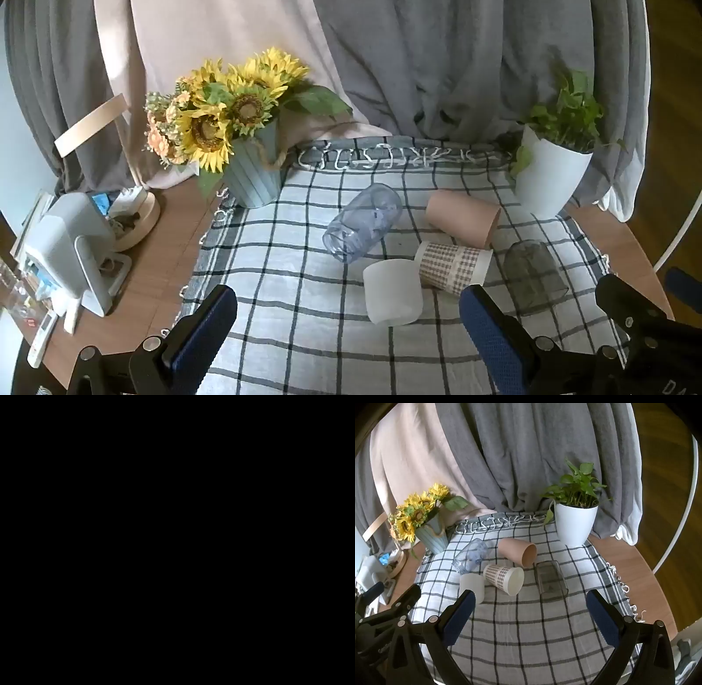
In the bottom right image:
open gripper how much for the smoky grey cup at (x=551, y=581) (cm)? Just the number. 7.7
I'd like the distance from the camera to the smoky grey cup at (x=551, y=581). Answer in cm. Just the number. 34.9
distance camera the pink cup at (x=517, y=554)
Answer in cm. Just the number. 35.4
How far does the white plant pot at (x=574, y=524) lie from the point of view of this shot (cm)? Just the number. 36.7
